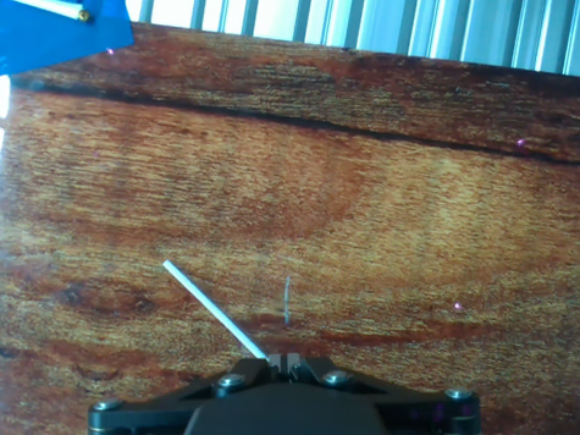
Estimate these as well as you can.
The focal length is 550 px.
depth from camera for the spot at (92,72)
[centimeters]
approximately 42.7 cm
What's the depth to the spot at (429,319)? [centimeters]
approximately 42.3 cm
How far back from the lens is the spot at (231,160)? [centimeters]
approximately 42.6 cm
does the camera sit more than 90 cm from the spot at (160,273)
Return a boolean.
false
Between the spot at (512,185) and the spot at (204,29), what's the distance? [centimeters]
approximately 26.2 cm
